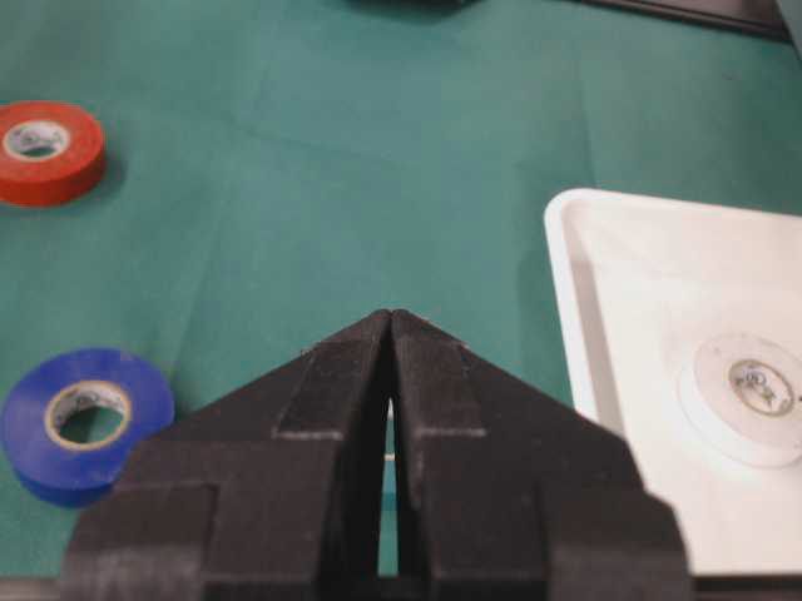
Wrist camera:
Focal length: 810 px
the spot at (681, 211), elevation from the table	43 millimetres
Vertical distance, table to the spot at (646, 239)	22 millimetres
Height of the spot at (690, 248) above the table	20 millimetres
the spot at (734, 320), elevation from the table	0 millimetres
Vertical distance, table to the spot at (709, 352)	19 millimetres
